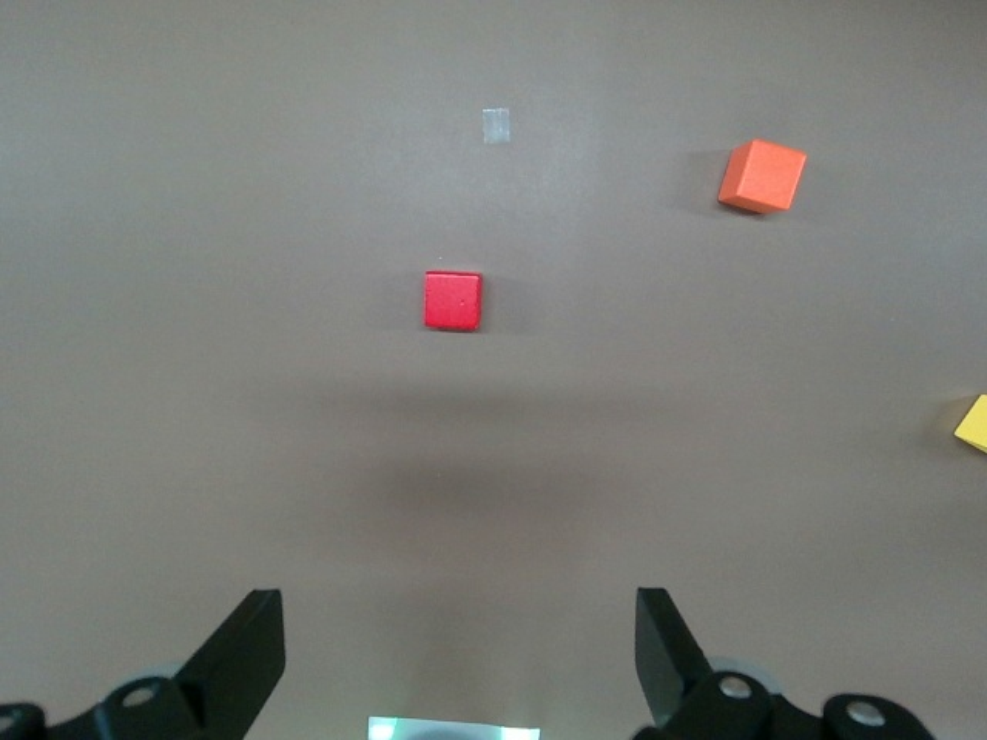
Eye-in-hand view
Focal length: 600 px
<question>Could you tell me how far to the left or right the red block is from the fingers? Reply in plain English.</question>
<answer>To be in line with the red block, the fingertips should slide 0.031m left.</answer>
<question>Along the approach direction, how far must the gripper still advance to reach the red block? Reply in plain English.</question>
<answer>The along-axis distance from the fingertips to the red block works out to 0.383m.</answer>
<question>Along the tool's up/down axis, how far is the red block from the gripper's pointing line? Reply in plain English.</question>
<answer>The TCP, moving up or down in the tool frame to center on the red block, needs to go 0.098m up.</answer>
